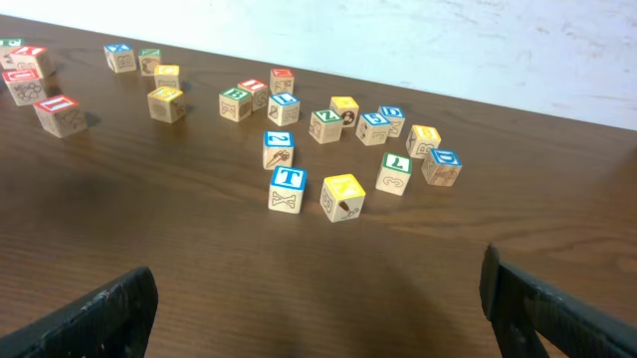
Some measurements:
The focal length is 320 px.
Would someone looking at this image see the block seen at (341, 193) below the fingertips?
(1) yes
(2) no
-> 2
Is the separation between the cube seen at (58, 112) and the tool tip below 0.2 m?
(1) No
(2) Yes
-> 1
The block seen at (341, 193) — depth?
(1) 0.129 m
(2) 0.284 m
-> 2
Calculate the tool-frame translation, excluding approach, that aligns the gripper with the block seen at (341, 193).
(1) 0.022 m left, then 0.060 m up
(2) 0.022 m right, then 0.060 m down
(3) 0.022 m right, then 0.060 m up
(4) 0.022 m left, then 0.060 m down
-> 2
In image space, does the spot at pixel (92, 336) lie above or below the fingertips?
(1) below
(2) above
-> 1
